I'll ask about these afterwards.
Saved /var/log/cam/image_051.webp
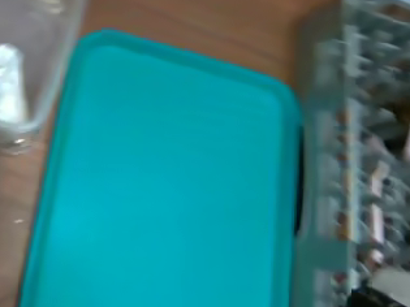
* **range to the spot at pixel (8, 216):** 16 inches
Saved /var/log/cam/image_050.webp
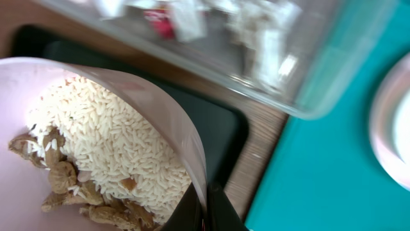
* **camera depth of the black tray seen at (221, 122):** 10 inches
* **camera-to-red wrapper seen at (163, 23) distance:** 8 inches
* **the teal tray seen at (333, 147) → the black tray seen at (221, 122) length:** 6 inches
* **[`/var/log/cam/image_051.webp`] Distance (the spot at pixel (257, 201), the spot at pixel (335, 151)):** 4 inches
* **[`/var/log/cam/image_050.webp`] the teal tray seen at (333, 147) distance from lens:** 11 inches
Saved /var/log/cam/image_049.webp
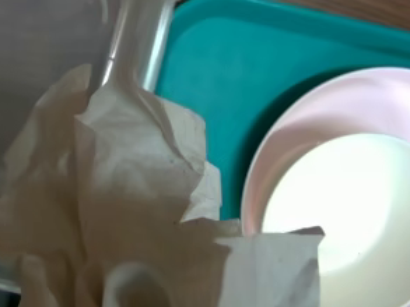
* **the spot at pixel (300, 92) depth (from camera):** 13 inches
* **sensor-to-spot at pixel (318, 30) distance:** 12 inches
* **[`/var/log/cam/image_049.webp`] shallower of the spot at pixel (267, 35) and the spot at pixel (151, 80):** The spot at pixel (151, 80)
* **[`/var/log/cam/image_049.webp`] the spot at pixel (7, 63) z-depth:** 11 inches
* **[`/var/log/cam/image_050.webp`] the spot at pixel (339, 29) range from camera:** 10 inches
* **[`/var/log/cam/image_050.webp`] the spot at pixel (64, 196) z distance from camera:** 5 inches
